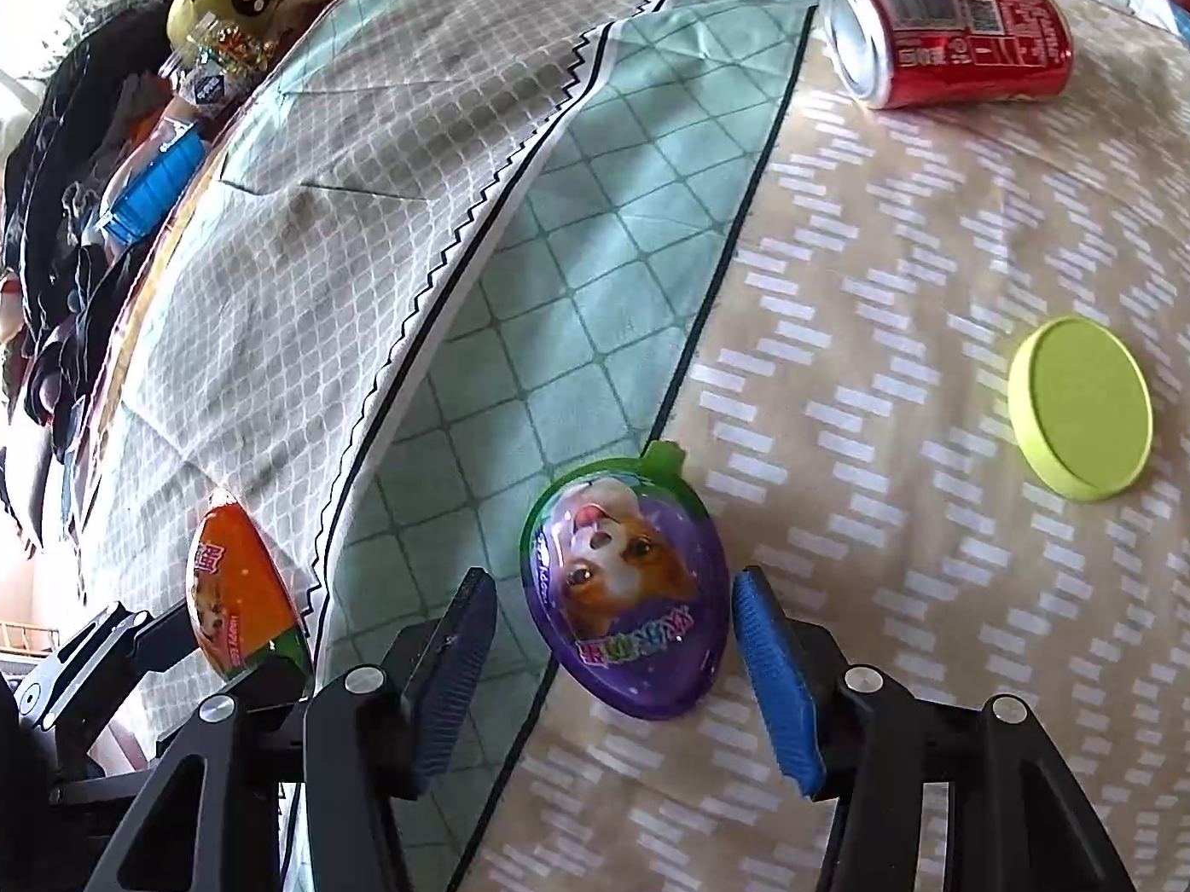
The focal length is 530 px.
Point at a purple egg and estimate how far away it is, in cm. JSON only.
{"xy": [623, 559], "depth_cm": 11.5}
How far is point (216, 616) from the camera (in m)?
0.11
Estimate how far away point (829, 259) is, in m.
0.15
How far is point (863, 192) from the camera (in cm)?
14.7
